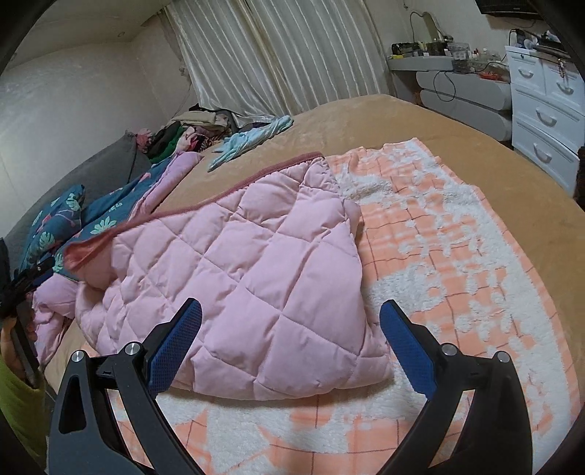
Comparing the surface at (446, 282) and the surface at (479, 184), the smaller distance from the camera belongs to the surface at (446, 282).
From the viewpoint of this photo, the jacket @ (249, 285) is 20.9 cm away.
Between the surface at (288, 240) and the surface at (211, 225), the more distant from the lens is the surface at (211, 225).
In camera coordinates, the surface at (265, 406) has a depth of 18.1 cm.
The distance from the camera to the surface at (368, 339) comes out to 15.9 cm.
The distance from the camera to the surface at (177, 148) comes out to 173.6 cm.
